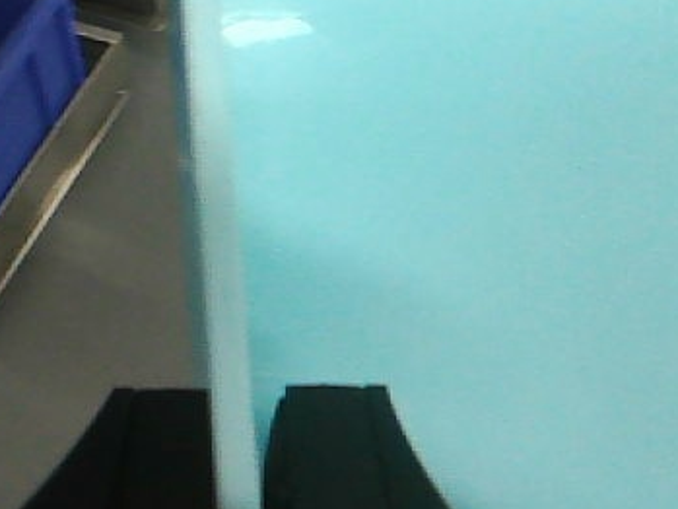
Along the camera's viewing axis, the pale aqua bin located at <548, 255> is twenty-two centimetres out.
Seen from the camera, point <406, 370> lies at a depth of twenty centimetres.
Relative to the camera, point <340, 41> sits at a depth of twenty-four centimetres.
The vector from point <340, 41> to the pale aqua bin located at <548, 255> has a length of seven centimetres.
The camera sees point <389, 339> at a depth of twenty centimetres.
